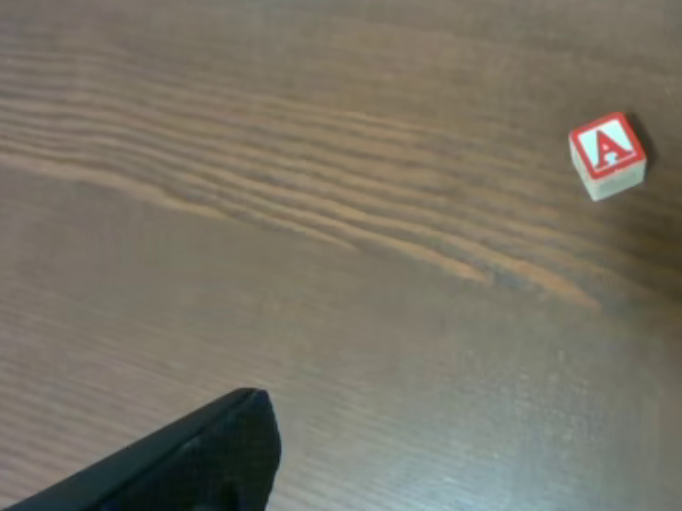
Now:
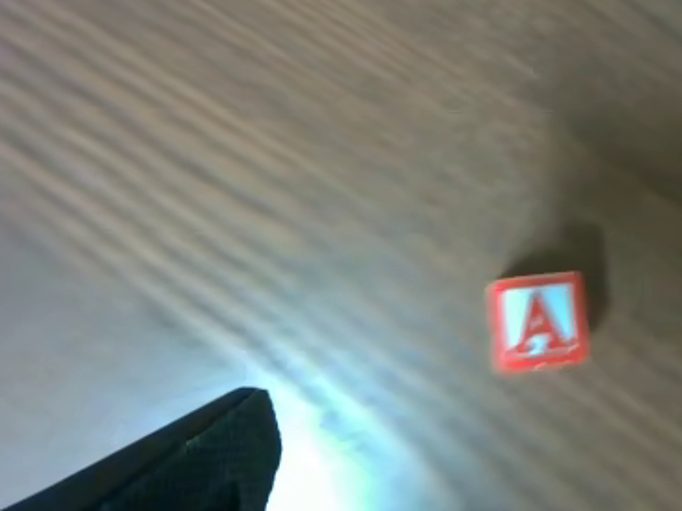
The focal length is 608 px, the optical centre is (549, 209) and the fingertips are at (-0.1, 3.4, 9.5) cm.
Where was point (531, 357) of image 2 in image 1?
[610, 166]
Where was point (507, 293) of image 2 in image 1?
[581, 136]
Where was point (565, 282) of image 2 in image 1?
[614, 119]
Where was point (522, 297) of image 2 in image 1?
[591, 134]
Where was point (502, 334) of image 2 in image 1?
[586, 159]
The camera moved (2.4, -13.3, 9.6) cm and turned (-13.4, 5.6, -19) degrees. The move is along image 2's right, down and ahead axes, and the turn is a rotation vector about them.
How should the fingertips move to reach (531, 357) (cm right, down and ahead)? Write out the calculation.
In image 1: (610, 166)
Lens distortion: small
With the camera's turn undone = (610, 166) rotated by (13.4, -5.6, 19) degrees = (588, 35)
Shift in y = 35 − 357 = -322 px
Pixels from centre = 35 − 209 = -174 px
Depth = (focal length × move down − pixels from centre × move ahead) / shift = (608 × (-13.3) − (-174) × 9.6) / (-322) = (-8086.4 − (-1670.4)) / (-322) = -6416 / (-322) = 19.9 cm
Right of the camera = (x − centre x) × depth / focal length = (531 − 549) × 19.9 / 608 = -0.6 cm
Down from the camera = (y − centre y) × depth / focal length = (357 − 209) × 19.9 / 608 = 4.8 cm
From the fingertips = (right, down, depth) − fingertips = (-0.6, 4.8, 19.9) − (-0.1, 3.4, 9.5) = (-0.5, 1.4, 10.4) cm
Between the fingers? no
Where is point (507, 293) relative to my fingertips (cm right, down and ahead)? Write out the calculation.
In image 1: (581, 136)
Lens distortion: small
With the camera's turn undone = (581, 136) rotated by (13.4, -5.6, 19) degrees = (570, -7)
Shift in y = -7 − 293 = -300 px
Pixels from centre = -7 − 209 = -216 px
Depth = (focal length × move down − pixels from centre × move ahead) / shift = (608 × (-13.3) − (-216) × 9.6) / (-300) = (-8086.4 − (-2073.6)) / (-300) = -6012.8 / (-300) = 20.0 cm
Right of the camera = (x − centre x) × depth / focal length = (507 − 549) × 20.0 / 608 = -1.4 cm
Down from the camera = (y − centre y) × depth / focal length = (293 − 209) × 20.0 / 608 = 2.8 cm
From the fingertips = (right, down, depth) − fingertips = (-1.4, 2.8, 20.0) − (-0.1, 3.4, 9.5) = (-1.3, -0.6, 10.5) cm
Between the fingers? no
